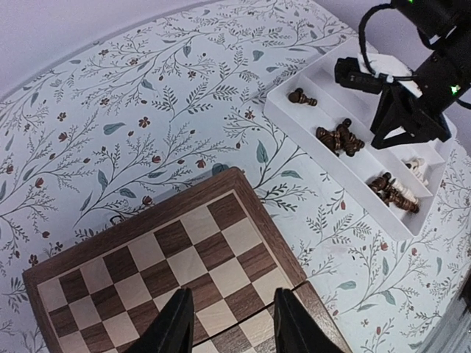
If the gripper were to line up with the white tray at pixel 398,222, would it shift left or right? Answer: Right
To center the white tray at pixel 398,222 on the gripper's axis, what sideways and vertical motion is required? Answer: Right by 197 mm / down by 75 mm
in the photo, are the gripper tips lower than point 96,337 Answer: No
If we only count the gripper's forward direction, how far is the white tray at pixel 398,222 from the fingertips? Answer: 141 mm
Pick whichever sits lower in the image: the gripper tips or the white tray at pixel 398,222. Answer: The gripper tips
